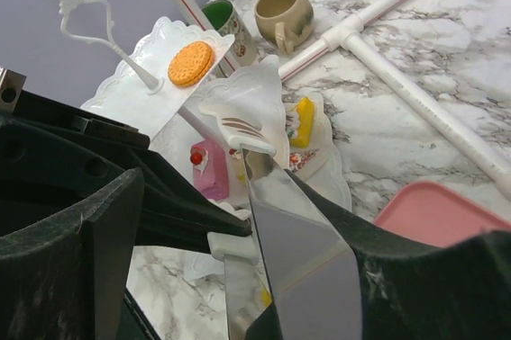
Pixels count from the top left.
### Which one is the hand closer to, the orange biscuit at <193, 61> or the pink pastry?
the orange biscuit

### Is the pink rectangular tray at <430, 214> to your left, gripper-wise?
no

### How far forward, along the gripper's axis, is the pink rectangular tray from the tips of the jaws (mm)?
102 mm

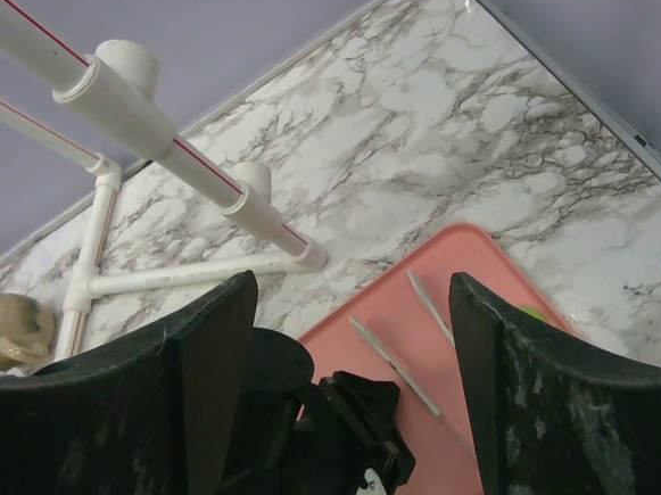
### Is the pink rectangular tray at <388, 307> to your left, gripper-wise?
no

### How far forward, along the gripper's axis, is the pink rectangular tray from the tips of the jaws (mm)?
156 mm

